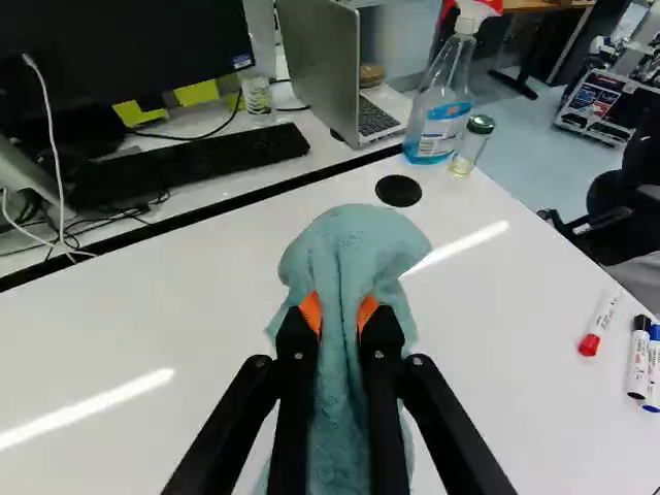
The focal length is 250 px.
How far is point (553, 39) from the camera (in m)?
2.268
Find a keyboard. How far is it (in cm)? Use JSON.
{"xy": [118, 180], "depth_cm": 45.4}
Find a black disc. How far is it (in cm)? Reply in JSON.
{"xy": [399, 191], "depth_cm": 48.1}
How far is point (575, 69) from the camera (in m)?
2.273
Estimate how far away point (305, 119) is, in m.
0.613
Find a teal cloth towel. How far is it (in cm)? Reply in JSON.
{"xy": [352, 255], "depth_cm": 14.1}
